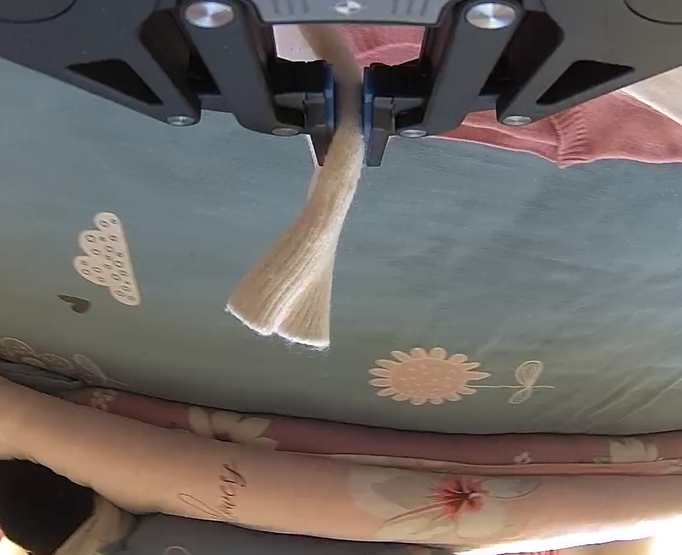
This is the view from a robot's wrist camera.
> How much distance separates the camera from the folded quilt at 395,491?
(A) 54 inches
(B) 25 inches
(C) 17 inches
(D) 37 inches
B
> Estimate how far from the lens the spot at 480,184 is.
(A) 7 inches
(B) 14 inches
B
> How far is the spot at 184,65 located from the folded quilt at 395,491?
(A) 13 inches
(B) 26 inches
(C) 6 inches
B
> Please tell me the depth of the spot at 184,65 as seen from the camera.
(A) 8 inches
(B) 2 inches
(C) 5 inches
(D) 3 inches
D
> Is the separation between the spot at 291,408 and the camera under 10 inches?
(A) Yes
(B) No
B
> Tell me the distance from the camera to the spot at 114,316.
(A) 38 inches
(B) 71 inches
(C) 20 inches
C
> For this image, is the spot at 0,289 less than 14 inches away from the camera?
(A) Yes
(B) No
B
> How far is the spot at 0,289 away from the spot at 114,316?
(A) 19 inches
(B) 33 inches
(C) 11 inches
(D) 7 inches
D
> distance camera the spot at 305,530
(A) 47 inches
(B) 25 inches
B
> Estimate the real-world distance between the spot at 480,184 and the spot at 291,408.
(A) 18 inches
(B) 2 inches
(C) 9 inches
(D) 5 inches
A
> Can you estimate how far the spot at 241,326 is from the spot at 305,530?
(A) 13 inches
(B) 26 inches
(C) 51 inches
A
